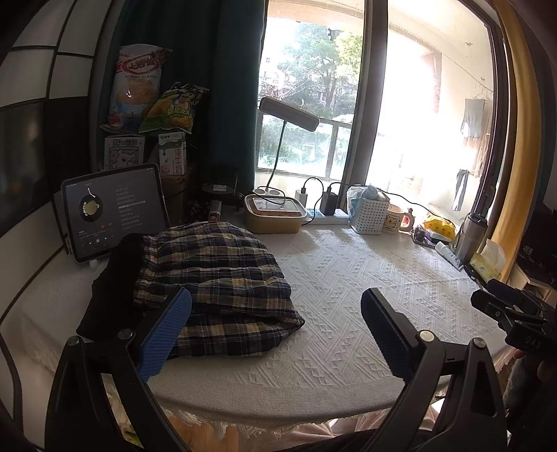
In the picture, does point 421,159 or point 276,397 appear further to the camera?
point 421,159

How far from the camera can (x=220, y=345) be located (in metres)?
0.231

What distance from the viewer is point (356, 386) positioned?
0.216m

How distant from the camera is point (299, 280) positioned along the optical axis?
0.412 m

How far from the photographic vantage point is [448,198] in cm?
160.5

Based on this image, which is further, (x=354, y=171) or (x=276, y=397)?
(x=354, y=171)

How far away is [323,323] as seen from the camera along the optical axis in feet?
1.050

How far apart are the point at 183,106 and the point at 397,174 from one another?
219.1 cm

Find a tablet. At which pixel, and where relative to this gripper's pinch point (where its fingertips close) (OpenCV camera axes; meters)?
[115, 209], offset (-0.337, -0.078, 0.225)

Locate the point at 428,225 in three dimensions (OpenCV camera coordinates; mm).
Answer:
(549, -17, 635)

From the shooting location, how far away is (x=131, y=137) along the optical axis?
423 mm

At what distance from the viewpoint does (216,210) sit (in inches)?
19.73

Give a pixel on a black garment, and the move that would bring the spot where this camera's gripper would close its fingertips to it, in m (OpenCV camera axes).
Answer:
[111, 278], offset (-0.250, 0.040, 0.119)

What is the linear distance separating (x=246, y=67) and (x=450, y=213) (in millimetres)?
2187

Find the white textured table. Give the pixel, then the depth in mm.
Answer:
[348,278], 434 mm

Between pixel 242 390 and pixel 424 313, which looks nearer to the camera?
pixel 242 390

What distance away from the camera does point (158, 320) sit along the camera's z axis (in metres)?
0.076

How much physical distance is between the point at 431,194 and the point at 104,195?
248.2 cm

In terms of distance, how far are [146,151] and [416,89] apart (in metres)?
2.142

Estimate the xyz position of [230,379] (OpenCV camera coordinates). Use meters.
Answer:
(-0.056, 0.186, 0.215)
